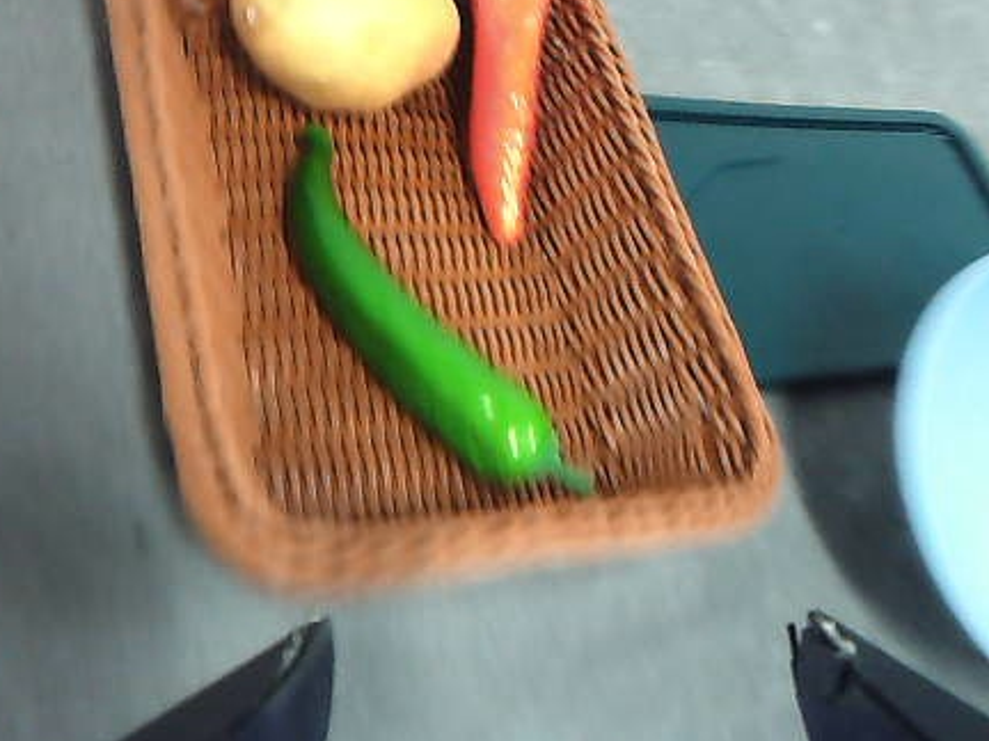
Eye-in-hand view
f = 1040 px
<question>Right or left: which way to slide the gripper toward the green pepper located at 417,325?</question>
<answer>left</answer>
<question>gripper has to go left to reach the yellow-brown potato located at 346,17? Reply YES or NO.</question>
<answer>YES</answer>
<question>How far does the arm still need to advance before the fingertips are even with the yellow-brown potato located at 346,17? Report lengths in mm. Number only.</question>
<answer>284</answer>
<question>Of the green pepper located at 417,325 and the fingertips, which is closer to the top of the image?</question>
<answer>the green pepper located at 417,325</answer>
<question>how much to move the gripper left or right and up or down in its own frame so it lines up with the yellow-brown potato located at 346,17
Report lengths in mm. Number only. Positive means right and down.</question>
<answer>[-79, -83]</answer>
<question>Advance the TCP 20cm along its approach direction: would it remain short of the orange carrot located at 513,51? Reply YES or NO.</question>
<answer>YES</answer>
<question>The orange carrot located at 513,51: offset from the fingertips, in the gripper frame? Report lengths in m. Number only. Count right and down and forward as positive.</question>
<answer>[-0.022, -0.072, 0.321]</answer>
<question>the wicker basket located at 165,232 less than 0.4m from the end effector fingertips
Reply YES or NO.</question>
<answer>YES</answer>
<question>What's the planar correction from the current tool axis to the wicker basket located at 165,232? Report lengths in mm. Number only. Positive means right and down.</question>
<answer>[-120, -21]</answer>
